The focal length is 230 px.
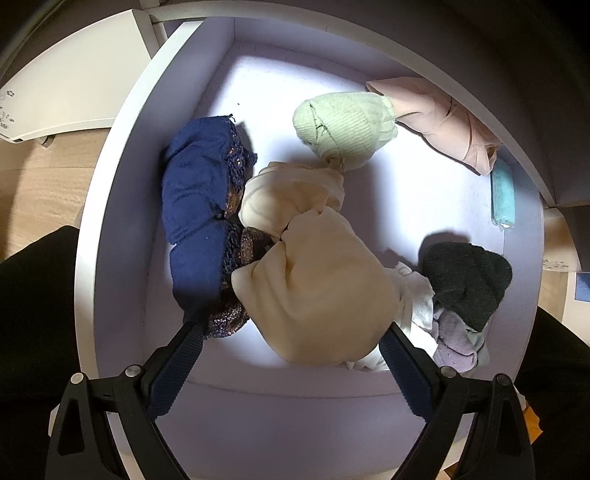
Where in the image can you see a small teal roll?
[502, 195]

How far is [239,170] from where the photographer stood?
231 millimetres

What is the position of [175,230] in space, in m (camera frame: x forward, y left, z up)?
(0.208, 0.118, 0.024)

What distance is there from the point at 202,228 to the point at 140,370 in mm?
165

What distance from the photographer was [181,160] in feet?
0.676

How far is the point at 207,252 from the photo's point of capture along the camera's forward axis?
8.30 inches

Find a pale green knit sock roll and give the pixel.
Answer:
(346, 125)

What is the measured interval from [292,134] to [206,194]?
149mm

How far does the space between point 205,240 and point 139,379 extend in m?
0.164

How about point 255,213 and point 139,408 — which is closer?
point 139,408

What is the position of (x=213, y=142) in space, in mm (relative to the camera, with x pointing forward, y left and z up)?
(211, 84, 120)

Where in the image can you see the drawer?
(110, 206)

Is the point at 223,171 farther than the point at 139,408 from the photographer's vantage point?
Yes

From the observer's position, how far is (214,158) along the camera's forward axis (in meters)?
0.211

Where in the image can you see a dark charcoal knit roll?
[468, 280]

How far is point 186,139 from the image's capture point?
205 mm

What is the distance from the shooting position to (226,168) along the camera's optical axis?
0.216 m

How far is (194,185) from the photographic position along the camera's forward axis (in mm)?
206

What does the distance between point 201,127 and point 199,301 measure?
186 mm

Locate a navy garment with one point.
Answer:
(195, 199)

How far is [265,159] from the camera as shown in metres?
0.271
